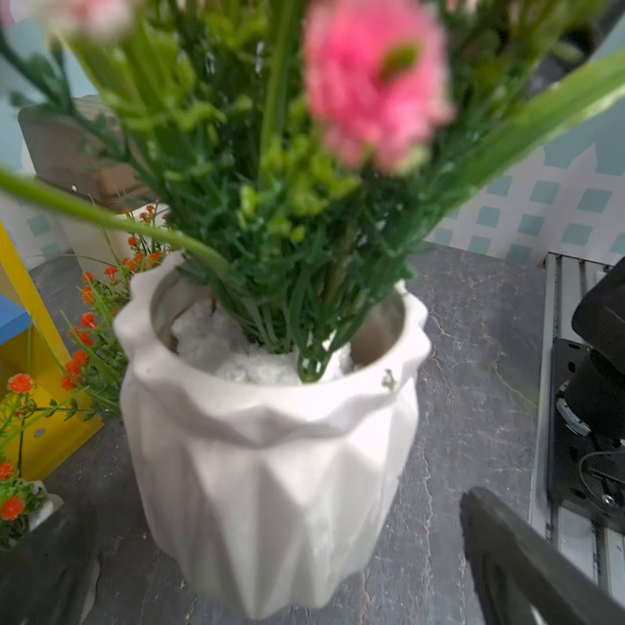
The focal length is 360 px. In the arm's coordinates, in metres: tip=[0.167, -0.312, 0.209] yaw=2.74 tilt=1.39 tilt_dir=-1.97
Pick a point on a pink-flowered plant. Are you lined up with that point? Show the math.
Pink-flowered plant: pixel (270, 474)
Spot straight below the gripper: (277, 514)
Error right in the picture ≈ 0.000 m
Error up in the picture ≈ -0.007 m, after correcting for the viewing angle (in raw pixels, the point is above the landing spot)
Picture right, in the arm's axes = (cos(yaw), sin(yaw)) = (cos(2.74), sin(2.74)) = (-0.920, 0.391)
Picture up, in the arm's axes = (-sin(yaw), cos(yaw)) = (-0.391, -0.920)
Move = error right · picture right + error up · picture up = 0.000 · (-0.920, 0.391) + (-0.007) · (-0.391, -0.920) = (0.003, 0.006) m
Goal = tip + move = (0.167, -0.312) + (0.003, 0.006) = (0.170, -0.306) m
Distance to move = √(0.003² + 0.006²) = 0.007 m
Lined up (within 0.02 m)? 0.007 < 0.02, so yes
